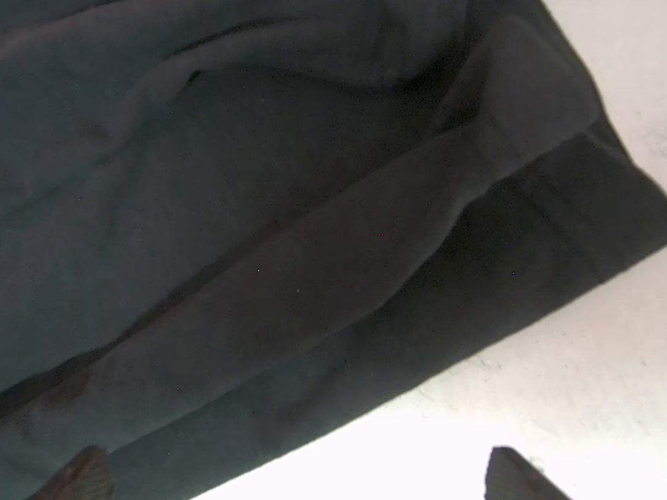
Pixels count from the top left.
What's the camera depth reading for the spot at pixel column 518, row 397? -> Depth: 0.137m.
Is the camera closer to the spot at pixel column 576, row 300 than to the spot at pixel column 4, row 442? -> yes
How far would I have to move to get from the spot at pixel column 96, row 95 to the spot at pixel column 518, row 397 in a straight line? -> Roughly 0.181m.
